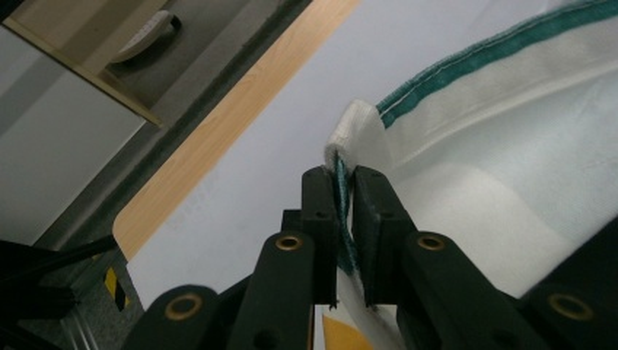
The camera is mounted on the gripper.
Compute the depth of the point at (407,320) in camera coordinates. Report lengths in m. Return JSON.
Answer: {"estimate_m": 0.07}
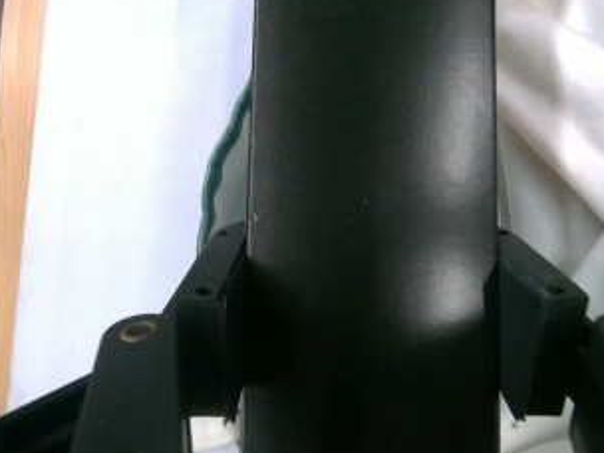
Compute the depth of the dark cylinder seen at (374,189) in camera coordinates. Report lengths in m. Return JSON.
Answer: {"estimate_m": 0.09}
